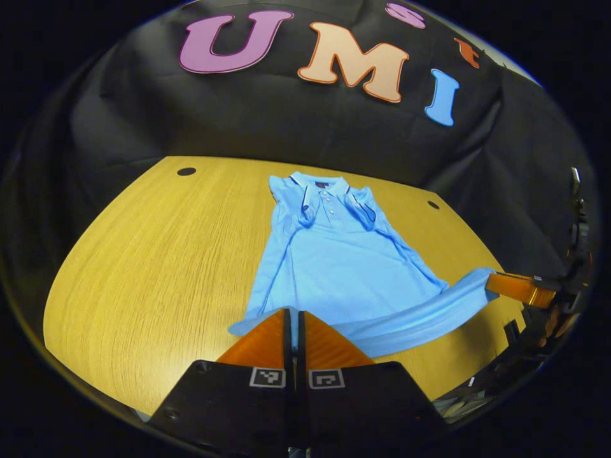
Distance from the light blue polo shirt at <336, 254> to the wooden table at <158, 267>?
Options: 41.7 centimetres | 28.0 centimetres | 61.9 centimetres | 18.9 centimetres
28.0 centimetres
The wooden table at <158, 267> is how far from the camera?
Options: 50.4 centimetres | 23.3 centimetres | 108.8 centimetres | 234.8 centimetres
23.3 centimetres
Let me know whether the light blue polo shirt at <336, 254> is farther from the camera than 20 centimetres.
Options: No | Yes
Yes
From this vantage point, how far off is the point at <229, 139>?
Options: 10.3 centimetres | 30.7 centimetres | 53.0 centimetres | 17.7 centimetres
53.0 centimetres
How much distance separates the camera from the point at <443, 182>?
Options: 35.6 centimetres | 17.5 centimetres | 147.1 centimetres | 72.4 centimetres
72.4 centimetres
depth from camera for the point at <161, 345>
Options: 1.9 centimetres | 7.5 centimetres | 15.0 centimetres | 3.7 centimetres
15.0 centimetres
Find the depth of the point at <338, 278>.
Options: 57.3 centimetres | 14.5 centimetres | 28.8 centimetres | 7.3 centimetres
28.8 centimetres
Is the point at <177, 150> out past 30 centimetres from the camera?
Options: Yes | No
Yes
